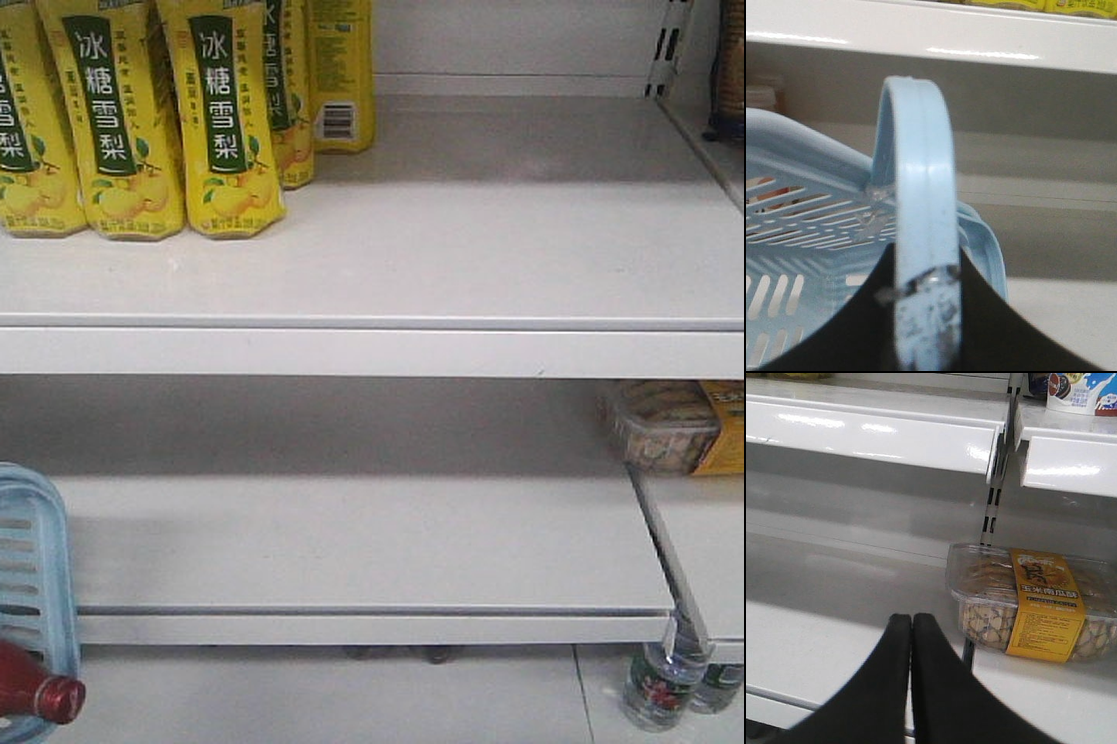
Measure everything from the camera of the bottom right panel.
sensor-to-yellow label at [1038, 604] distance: 44.5cm
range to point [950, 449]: 24.9cm
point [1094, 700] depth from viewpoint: 44.8cm
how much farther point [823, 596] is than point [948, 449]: 33.5cm
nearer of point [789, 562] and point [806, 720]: point [806, 720]
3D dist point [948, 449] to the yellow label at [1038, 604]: 25.6cm
